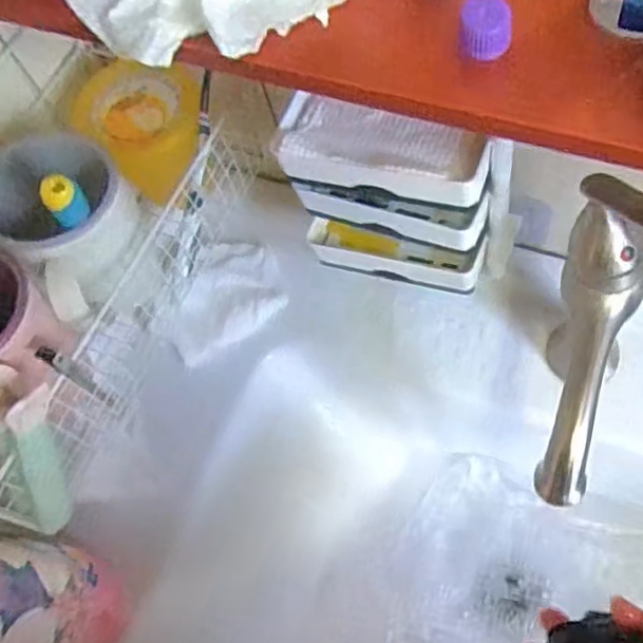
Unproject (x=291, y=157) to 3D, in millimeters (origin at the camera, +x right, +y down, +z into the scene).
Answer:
(-15, -93, 408)

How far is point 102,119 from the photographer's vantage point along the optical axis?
497mm

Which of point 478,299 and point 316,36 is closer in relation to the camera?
point 316,36

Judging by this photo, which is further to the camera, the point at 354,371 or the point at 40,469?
the point at 354,371

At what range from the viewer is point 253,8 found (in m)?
0.30

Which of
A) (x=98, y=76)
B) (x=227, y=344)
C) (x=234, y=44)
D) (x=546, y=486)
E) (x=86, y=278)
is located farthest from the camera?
(x=227, y=344)

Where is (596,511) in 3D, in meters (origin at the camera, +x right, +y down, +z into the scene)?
(0.230, 0.160, 0.547)

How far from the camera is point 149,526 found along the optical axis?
0.51 m

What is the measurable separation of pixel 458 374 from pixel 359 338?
88 millimetres

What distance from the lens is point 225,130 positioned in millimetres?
494

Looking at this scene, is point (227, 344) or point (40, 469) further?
point (227, 344)

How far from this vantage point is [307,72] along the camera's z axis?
0.973 ft

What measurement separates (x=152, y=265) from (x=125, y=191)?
0.181ft

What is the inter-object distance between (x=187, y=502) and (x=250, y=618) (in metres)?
0.11

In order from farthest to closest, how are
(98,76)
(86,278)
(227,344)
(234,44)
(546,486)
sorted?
(227,344) > (98,76) > (86,278) > (546,486) > (234,44)

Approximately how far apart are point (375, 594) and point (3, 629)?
304 millimetres

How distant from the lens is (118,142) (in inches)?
18.94

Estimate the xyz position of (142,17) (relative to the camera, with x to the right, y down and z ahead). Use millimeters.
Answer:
(-71, -124, 306)

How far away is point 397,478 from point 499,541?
0.10 m

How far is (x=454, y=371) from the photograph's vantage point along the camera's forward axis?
0.54 m

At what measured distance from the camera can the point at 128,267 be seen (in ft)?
1.53

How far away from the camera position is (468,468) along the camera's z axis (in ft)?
1.96

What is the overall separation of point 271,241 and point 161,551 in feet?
0.84
